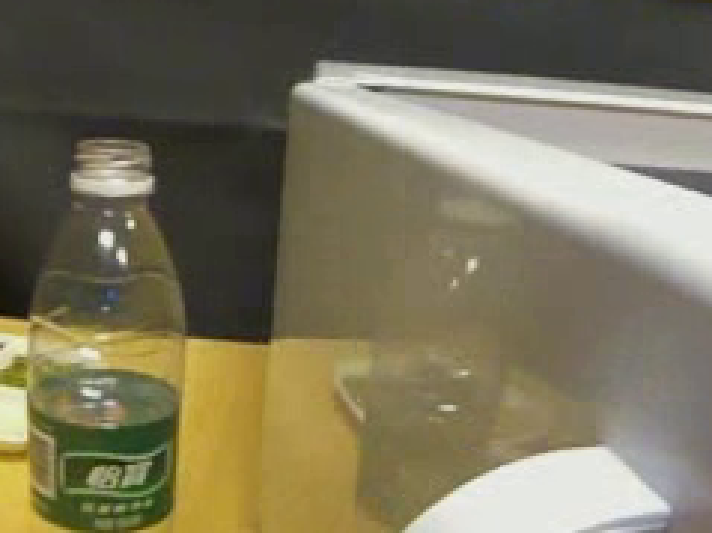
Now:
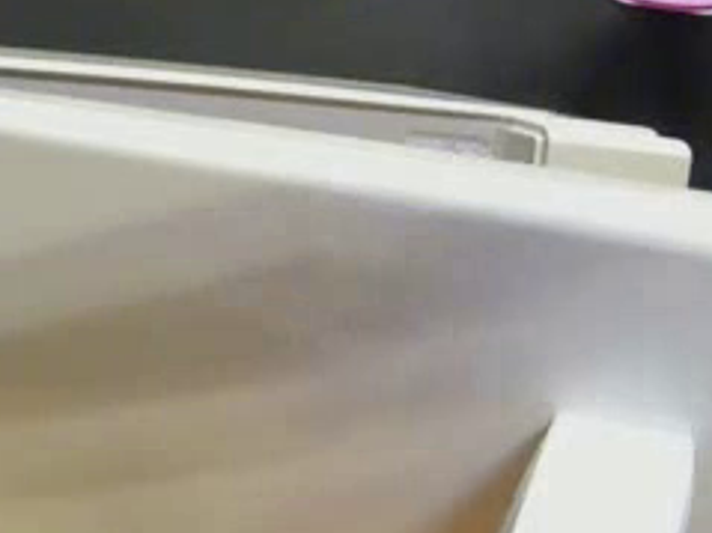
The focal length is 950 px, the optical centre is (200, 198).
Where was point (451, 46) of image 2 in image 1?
out of view
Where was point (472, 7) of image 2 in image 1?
out of view
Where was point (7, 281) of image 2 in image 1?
out of view
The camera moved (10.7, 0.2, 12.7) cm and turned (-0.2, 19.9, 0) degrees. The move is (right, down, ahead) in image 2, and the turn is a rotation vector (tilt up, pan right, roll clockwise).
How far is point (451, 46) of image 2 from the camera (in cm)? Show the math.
In image 1: out of view, so can't triangulate
Estimated depth ≈ 78.7 cm
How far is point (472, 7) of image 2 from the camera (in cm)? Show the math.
In image 1: out of view, so can't triangulate
Estimated depth ≈ 78.7 cm
